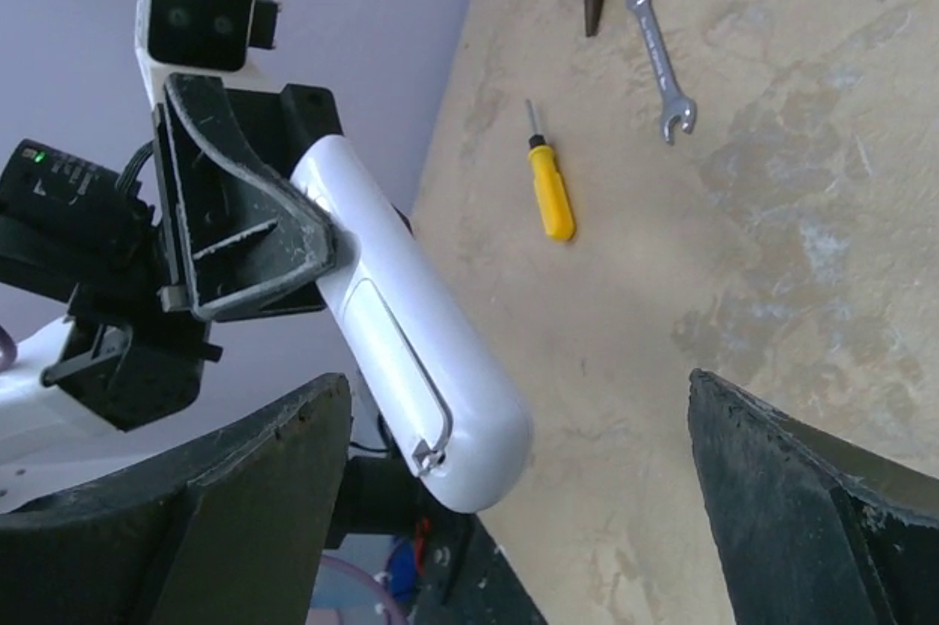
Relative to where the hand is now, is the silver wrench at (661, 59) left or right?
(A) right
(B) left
A
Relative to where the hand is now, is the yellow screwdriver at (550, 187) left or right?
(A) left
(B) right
B
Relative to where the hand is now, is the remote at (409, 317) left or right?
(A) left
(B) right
A
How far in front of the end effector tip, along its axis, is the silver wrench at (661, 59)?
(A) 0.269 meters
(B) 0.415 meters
A
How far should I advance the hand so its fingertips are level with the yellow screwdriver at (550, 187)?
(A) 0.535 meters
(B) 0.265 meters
B
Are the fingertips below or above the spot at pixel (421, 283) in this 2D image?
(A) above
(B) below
B
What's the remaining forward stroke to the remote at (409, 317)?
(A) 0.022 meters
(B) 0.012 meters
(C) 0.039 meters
C
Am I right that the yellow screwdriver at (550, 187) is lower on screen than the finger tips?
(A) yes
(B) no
B
